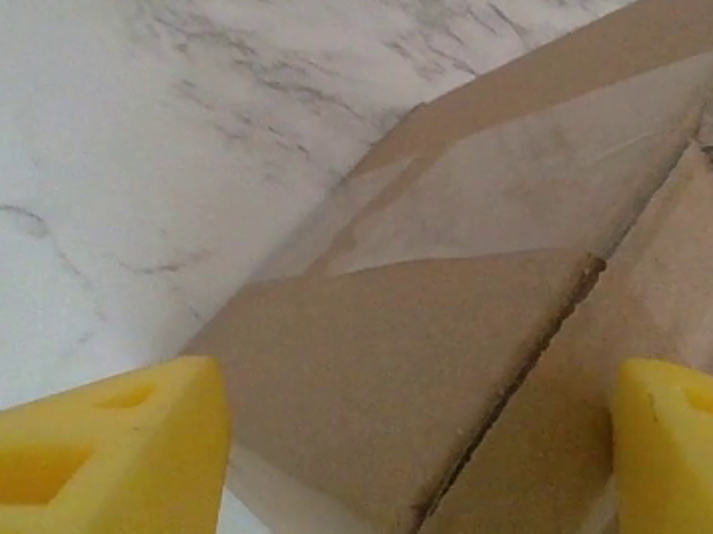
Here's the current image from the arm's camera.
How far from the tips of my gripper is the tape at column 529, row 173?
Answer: Around 5.2 cm
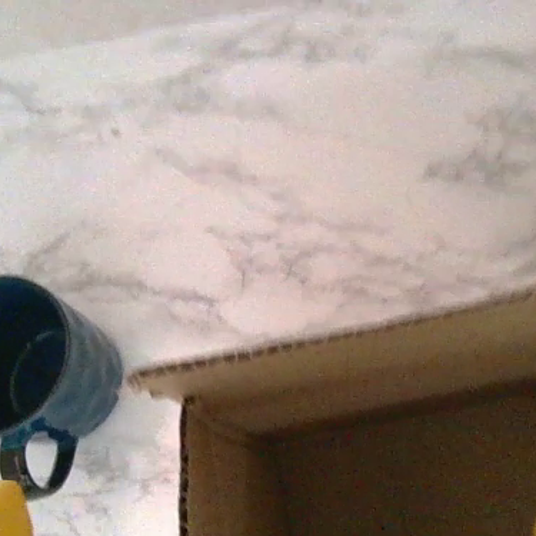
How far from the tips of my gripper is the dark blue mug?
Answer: Around 33.1 cm
